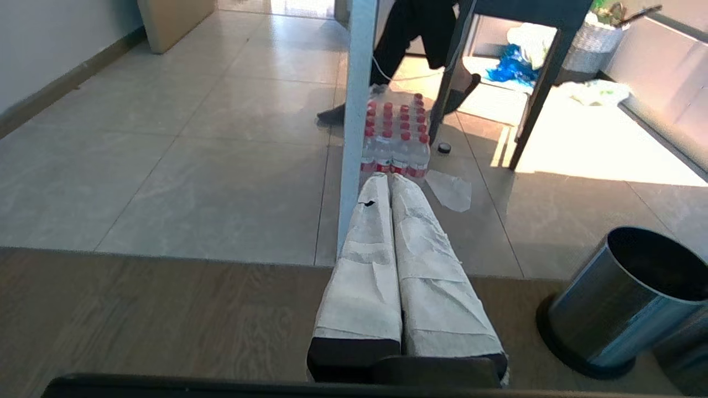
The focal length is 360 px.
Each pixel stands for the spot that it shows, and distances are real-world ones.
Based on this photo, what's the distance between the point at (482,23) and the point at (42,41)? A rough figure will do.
The vector from the point at (482,23) to the point at (42,41) has a length of 231 cm.
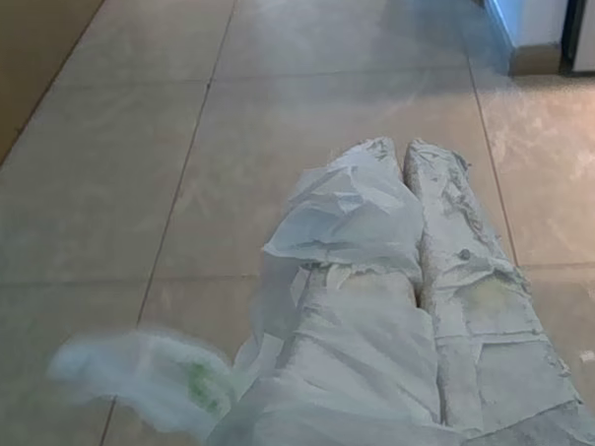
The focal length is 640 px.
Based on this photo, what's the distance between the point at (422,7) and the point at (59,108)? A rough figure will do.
The vector from the point at (422,7) to the point at (59,108) has a length of 94 cm.
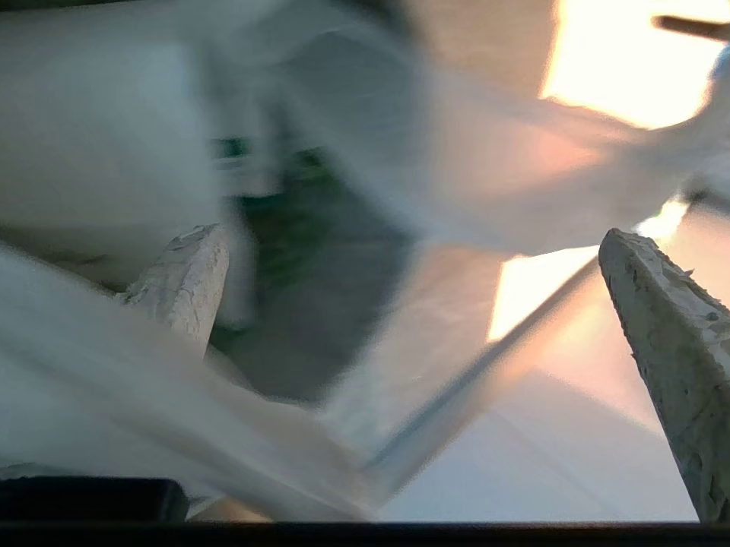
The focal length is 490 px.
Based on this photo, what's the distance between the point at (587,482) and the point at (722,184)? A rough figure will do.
The vector from the point at (587,482) to the point at (722,184) has a length of 108 cm.
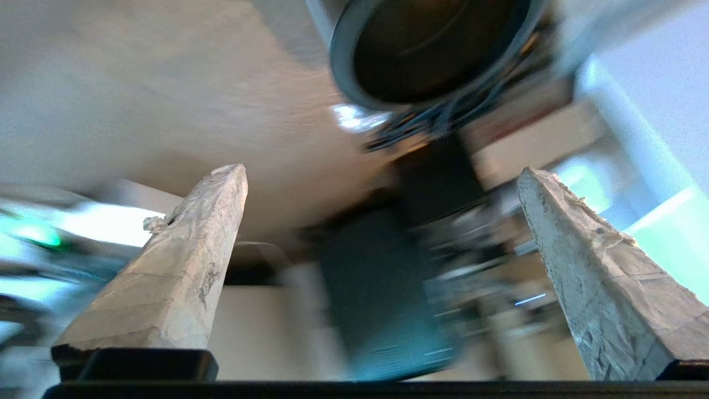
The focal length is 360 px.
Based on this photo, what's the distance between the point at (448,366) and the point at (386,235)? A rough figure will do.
The vector from the point at (448,366) to the point at (386,235) has a length of 49 cm.
